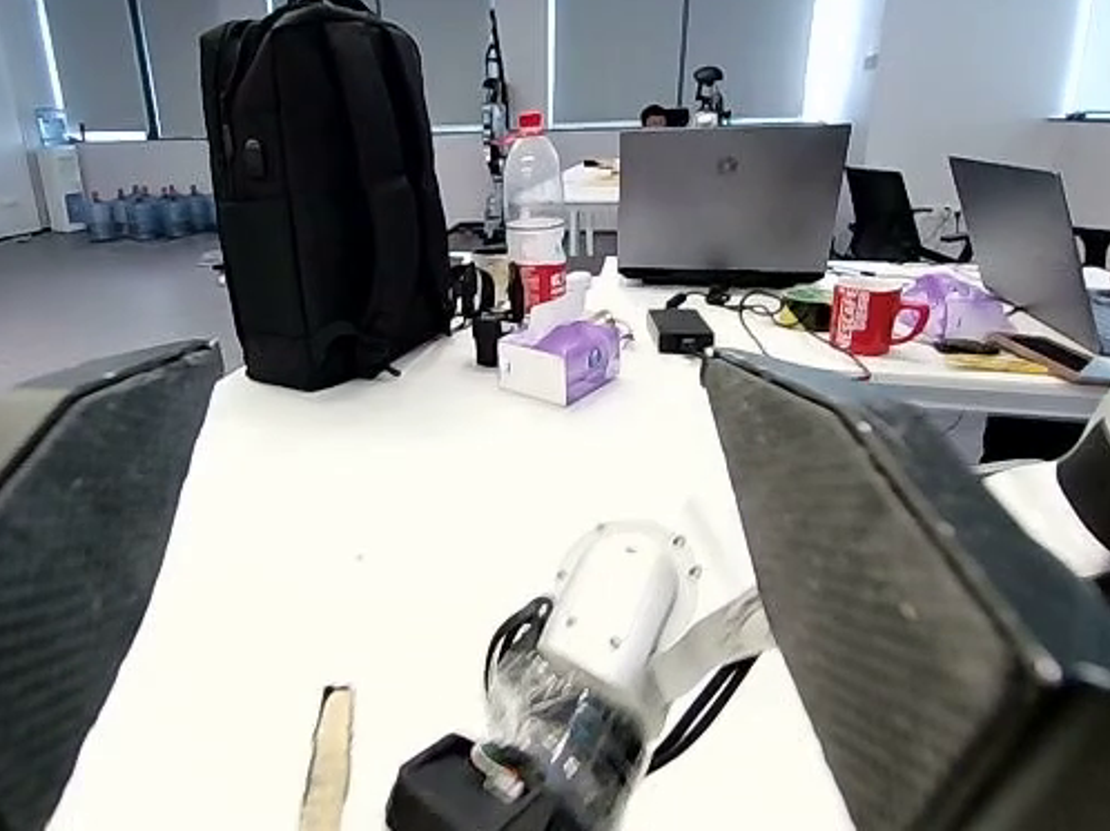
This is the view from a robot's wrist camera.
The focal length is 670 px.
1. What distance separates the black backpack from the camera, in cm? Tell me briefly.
67.2 cm from the camera.
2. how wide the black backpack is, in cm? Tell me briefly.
Probably around 24.7 cm.
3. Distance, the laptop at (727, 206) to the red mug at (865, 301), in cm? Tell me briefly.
roughly 29.6 cm
